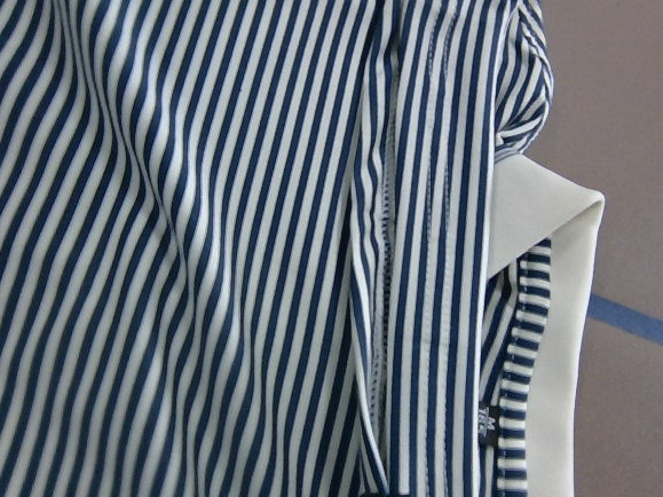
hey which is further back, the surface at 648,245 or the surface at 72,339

surface at 648,245

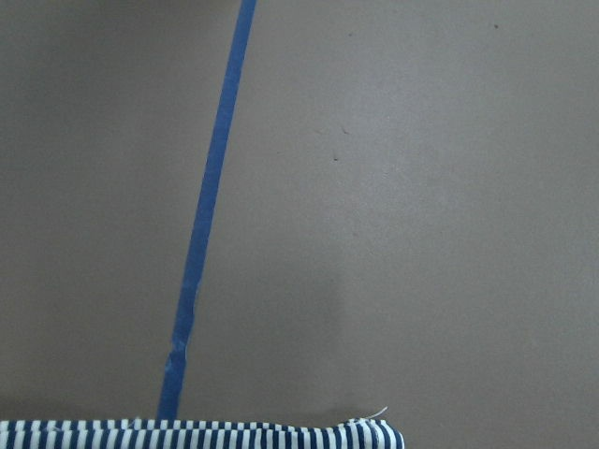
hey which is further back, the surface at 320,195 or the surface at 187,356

surface at 320,195

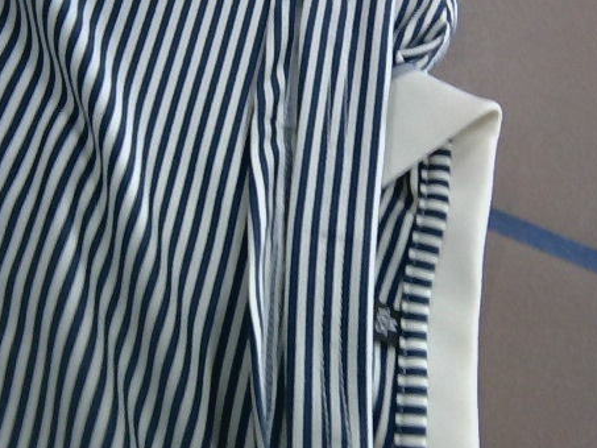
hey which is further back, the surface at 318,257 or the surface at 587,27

surface at 587,27

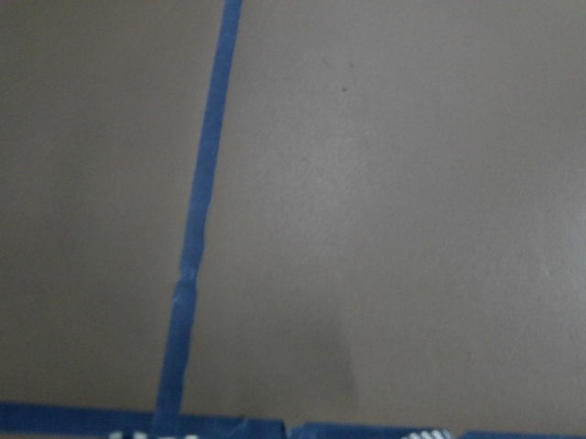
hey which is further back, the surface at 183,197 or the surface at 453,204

surface at 453,204

